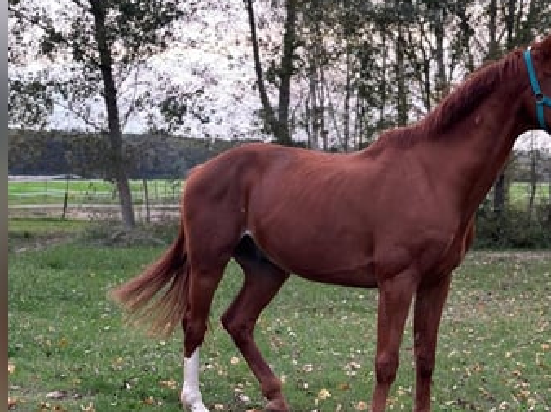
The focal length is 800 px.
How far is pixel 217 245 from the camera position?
17.4 feet

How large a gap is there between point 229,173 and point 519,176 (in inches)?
558

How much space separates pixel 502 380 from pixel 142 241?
36.7 ft

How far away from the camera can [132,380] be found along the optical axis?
6266mm

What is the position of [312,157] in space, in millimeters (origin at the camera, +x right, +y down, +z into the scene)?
(244, -315, 5153)

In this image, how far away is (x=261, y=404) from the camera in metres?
5.64

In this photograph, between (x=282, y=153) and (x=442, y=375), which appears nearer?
(x=282, y=153)

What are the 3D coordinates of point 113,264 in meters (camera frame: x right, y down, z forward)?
(-2.67, 0.98, 13.71)

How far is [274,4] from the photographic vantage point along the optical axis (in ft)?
59.1

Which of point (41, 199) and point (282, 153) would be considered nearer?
point (282, 153)

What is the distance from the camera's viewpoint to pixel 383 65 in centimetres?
1804

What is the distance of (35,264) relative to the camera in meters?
13.6

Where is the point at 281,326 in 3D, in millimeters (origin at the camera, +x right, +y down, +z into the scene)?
(79, 1361, 9059)

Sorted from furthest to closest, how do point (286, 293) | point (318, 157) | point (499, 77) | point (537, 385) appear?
point (286, 293), point (537, 385), point (318, 157), point (499, 77)

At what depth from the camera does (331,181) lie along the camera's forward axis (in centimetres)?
485

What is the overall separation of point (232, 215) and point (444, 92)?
511 inches

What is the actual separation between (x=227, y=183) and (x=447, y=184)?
1576 mm

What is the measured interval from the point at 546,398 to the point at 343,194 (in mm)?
2456

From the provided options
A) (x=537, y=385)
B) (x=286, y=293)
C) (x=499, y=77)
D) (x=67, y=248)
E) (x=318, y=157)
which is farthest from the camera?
(x=67, y=248)

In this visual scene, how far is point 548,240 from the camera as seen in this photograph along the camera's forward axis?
17705mm

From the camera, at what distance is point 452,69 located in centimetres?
1815

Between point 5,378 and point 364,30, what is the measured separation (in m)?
17.9

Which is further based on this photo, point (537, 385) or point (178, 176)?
point (178, 176)
